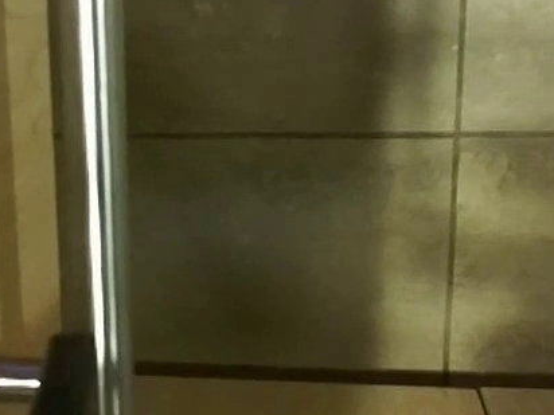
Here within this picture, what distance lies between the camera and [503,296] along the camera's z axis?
96.8 cm

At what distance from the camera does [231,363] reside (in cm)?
99.7

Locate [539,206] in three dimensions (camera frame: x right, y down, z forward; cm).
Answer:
(24.2, 0.0, 94.9)

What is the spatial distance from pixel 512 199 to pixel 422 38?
6.81 inches

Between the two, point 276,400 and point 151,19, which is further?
point 151,19

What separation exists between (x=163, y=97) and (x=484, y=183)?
31.2cm

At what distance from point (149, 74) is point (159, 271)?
0.641 ft

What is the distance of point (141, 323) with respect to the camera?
0.993 metres

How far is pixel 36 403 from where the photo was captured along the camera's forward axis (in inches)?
5.02

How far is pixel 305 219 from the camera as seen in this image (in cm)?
96.1

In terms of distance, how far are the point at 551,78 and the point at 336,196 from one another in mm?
218

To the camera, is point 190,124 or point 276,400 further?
point 190,124

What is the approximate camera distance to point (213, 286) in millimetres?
980

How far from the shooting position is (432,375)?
988 millimetres

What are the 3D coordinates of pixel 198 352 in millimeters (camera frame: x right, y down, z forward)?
(-81, 149, 996)

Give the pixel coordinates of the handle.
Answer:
(101,51)

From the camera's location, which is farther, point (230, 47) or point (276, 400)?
point (230, 47)

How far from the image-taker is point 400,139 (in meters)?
0.941

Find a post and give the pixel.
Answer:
(3, 376)
